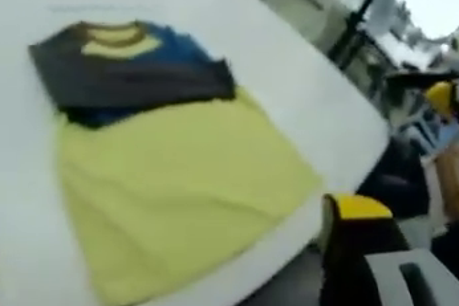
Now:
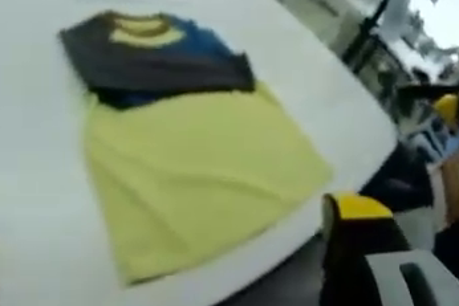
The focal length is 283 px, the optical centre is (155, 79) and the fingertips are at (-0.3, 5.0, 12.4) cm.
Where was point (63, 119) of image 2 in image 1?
[34, 140]
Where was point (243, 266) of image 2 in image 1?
[227, 287]
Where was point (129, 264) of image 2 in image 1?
[106, 292]
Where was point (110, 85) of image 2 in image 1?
[80, 103]
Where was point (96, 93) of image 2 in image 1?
[65, 112]
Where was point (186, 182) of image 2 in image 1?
[163, 202]
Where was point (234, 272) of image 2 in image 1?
[217, 293]
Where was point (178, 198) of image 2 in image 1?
[156, 219]
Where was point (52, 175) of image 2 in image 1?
[24, 201]
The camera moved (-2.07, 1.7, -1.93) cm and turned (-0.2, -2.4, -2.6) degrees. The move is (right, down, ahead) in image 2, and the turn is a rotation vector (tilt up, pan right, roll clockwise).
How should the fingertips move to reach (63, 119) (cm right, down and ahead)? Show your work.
Match in image 1: (34, 140)
Lens distortion: too large to triangulate
Depth by eye ≈ 33.4 cm
Right of the camera ≈ -11.4 cm
Down from the camera ≈ 5.0 cm
Offset = (right, down, depth) - fingertips = (-11.4, 5.0, 33.4) - (-0.3, 5.0, 12.4) = (-11.1, 0.0, 21.0) cm
Between the fingers? no
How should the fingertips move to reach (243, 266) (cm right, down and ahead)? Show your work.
Match in image 1: (227, 287)
Lens distortion: too large to triangulate
Depth by eye ≈ 25.3 cm
Right of the camera ≈ 9.9 cm
Down from the camera ≈ 20.9 cm
Offset = (right, down, depth) - fingertips = (9.9, 20.9, 25.3) - (-0.3, 5.0, 12.4) = (10.2, 15.9, 12.9) cm
Between the fingers? no
